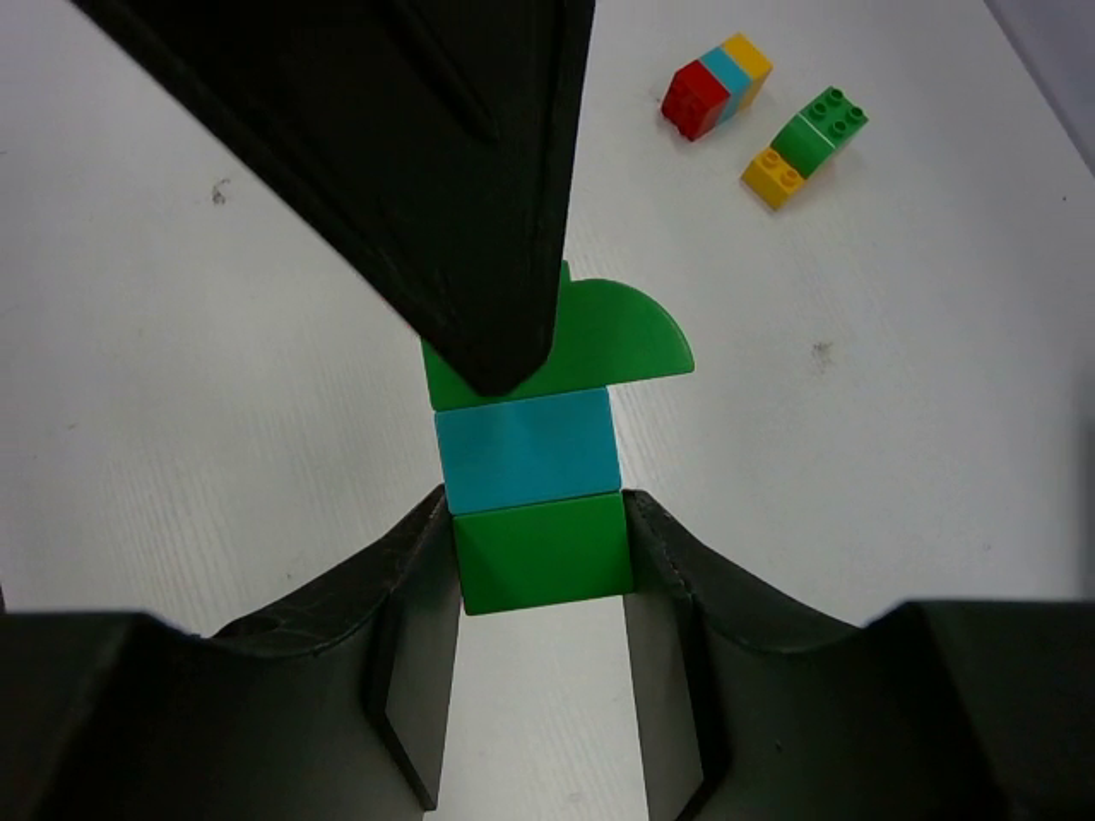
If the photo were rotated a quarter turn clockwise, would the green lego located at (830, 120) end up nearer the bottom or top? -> bottom
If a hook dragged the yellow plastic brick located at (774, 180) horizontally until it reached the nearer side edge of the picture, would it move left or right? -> right
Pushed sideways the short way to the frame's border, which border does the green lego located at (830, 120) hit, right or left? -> right
